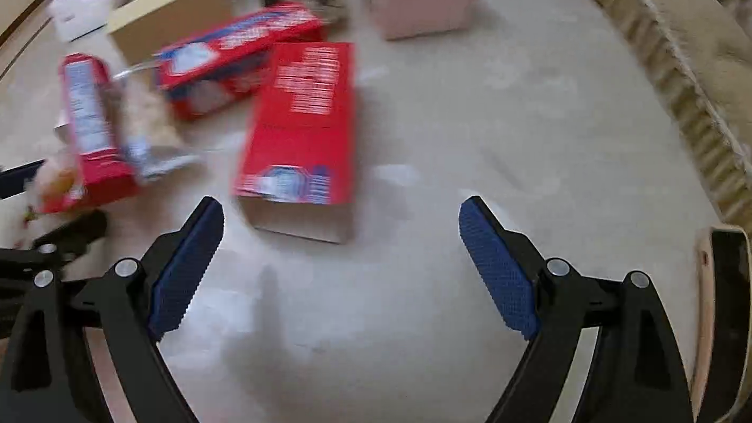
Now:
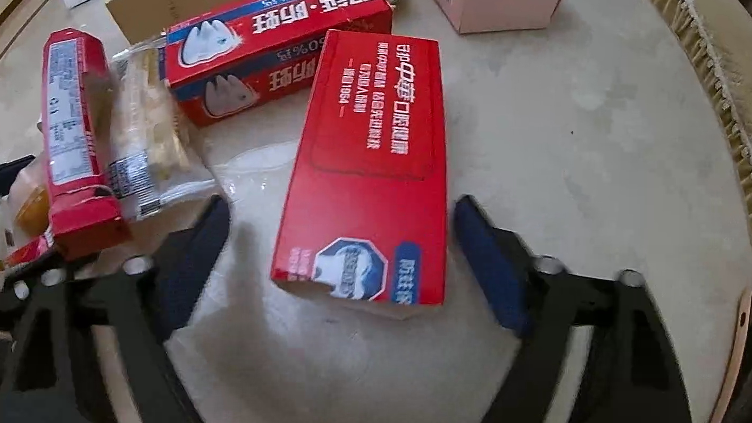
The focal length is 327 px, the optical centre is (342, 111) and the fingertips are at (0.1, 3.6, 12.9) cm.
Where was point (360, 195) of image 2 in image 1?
[290, 140]
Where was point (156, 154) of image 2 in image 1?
[155, 139]
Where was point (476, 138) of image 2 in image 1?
[395, 116]
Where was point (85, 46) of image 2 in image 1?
[96, 65]
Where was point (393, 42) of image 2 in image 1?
[322, 47]
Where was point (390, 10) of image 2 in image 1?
[323, 26]
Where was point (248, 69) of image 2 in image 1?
[221, 76]
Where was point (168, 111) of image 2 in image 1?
[162, 110]
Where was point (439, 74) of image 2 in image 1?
[353, 65]
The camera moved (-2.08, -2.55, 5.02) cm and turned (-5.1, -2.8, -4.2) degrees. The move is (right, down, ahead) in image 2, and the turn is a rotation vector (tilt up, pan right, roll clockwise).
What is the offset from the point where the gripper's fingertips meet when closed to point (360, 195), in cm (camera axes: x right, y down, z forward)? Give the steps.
Same point in image 1: (290, 140)
Lens distortion: small
Without the rotation = (290, 140) rotated by (5.1, 2.8, 4.2) degrees = (306, 107)
Shift in y = 107 - 195 = -88 px
Pixels from centre = 107 - 111 = -4 px
Depth = (focal length * move down - pixels from centre * move ahead) / shift = (327 * (-2.55) - (-4) * 5.02) / (-88) = (-833.85 - (-20.08)) / (-88) = -813.77 / (-88) = 9.2 cm
Right of the camera = (x - centre x) * depth / focal length = (360 - 342) * 9.2 / 327 = 0.5 cm
Down from the camera = (y - centre y) * depth / focal length = (195 - 111) * 9.2 / 327 = 2.4 cm
From the fingertips = (right, down, depth) - fingertips = (0.5, 2.4, 9.2) - (0.1, 3.6, 12.9) = (0.4, -1.2, -3.7) cm
If I closed now, would that point be between the fingertips? no
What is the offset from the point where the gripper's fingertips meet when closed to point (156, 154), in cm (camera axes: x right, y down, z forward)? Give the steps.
Same point in image 1: (155, 139)
Lens distortion: too large to triangulate
Estimated depth ~ 12.1 cm
Right of the camera ~ -7.9 cm
Down from the camera ~ 1.8 cm
From the fingertips = (right, down, depth) - fingertips = (-7.9, 1.8, 12.1) - (0.1, 3.6, 12.9) = (-8.0, -1.8, -0.8) cm
If I closed now, would that point be between the fingertips? no
